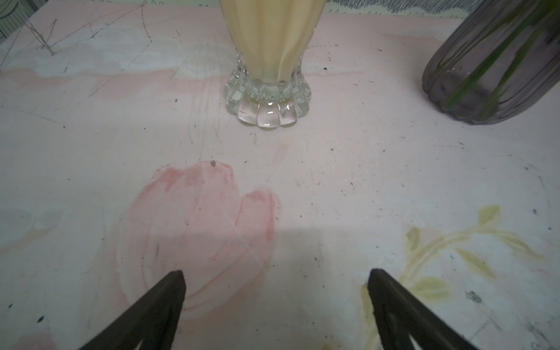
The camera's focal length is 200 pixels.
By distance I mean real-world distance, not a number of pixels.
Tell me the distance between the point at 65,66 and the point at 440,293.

About 39.9 cm.

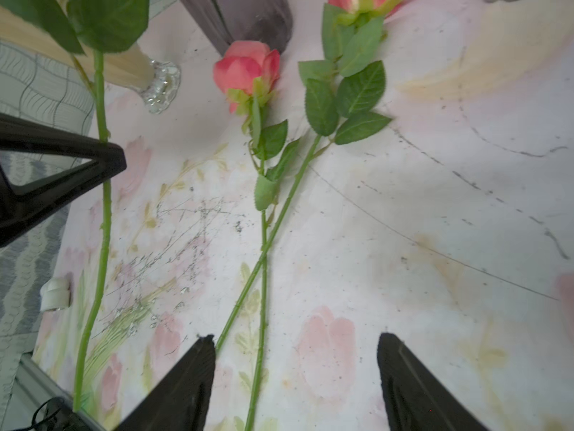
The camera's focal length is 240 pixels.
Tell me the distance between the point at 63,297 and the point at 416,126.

About 63.5 cm.

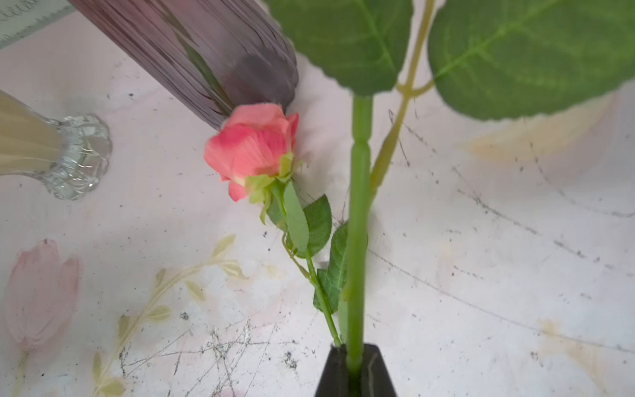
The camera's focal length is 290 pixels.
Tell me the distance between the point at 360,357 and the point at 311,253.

About 16.2 cm.

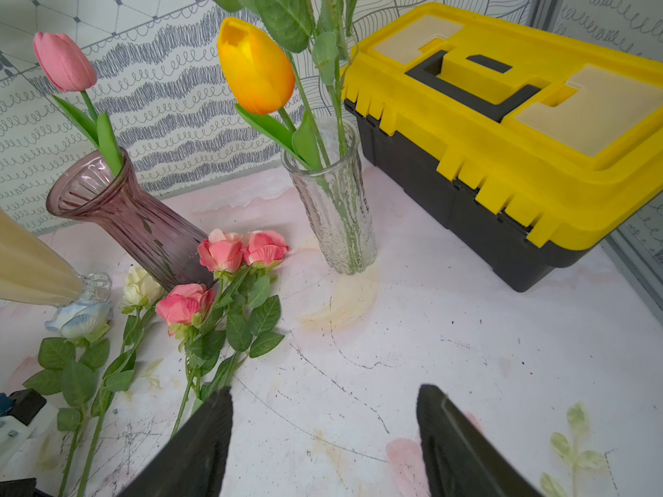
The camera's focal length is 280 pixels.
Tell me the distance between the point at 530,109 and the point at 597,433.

About 29.0 cm.

